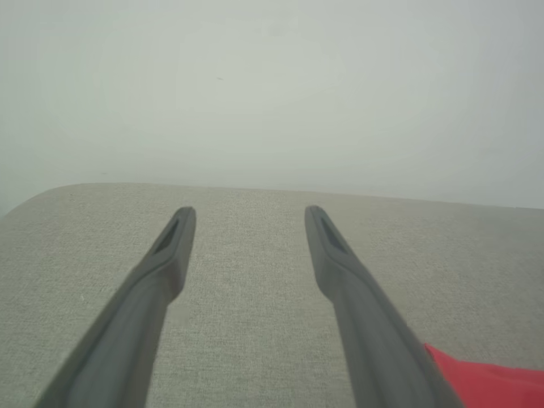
Pixel x=334, y=381 appears at a camera distance of 21 cm.
Of pixel x=441, y=281 and pixel x=326, y=49, the shallower in depth is pixel x=441, y=281.
In this image, the depth of pixel x=158, y=108 is roughly 57 cm.
